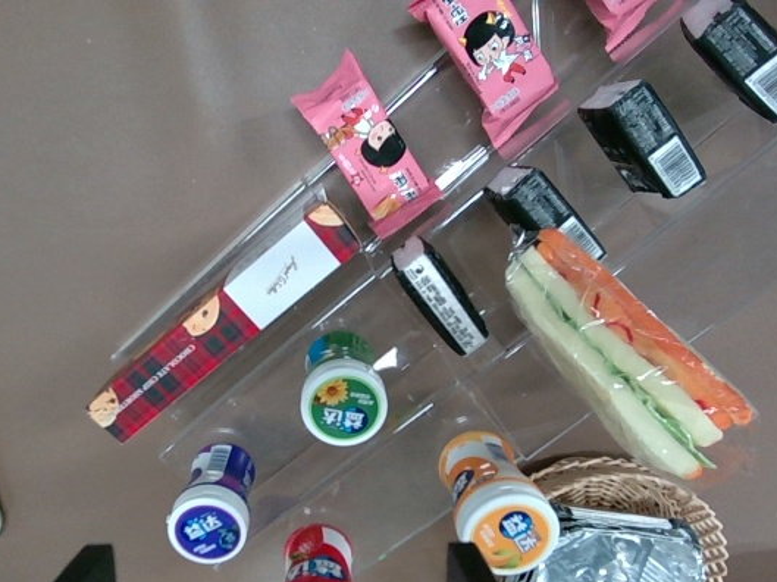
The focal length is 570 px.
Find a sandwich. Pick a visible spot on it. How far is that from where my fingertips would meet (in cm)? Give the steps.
Where the fingertips would meet: at (286, 548), depth ≈ 15.5 cm
Sandwich: at (663, 403), depth ≈ 28.3 cm
Forward = object depth - fingertip depth = 28.3 - 15.5 = 12.8 cm
Right of the fingertips ≈ 18.2 cm
Down from the fingertips ≈ -2.8 cm
Straight-line distance = √(forward² + right² + down²) = √(12.8² + 18.2² + (-2.8)²) = 22.4 cm
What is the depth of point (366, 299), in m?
0.475
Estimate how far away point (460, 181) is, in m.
0.465
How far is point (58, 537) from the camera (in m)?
0.595
